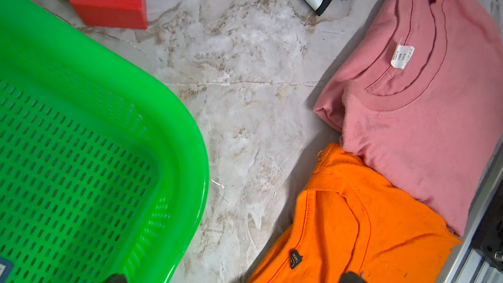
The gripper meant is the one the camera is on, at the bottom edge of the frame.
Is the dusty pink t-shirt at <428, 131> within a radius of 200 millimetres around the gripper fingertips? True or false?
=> false
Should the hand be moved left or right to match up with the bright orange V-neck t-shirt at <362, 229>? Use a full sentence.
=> Relative to my fingers, the bright orange V-neck t-shirt at <362, 229> is on my right.
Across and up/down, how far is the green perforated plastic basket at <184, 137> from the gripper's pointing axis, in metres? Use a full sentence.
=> To line the gripper up with the green perforated plastic basket at <184, 137> in its own frame, it should move 0.032 metres to the left and 0.041 metres up.
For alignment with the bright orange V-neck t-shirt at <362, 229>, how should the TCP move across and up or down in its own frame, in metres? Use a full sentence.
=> The sideways and vertical offset from the gripper's axis to the bright orange V-neck t-shirt at <362, 229> is 0.143 metres to the right and 0.083 metres down.
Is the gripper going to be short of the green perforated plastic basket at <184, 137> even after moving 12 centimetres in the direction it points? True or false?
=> false
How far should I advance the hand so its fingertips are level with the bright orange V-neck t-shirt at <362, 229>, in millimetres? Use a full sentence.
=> Counting only the direction the gripper points, the bright orange V-neck t-shirt at <362, 229> is ahead of the jaw tips by 119 millimetres.
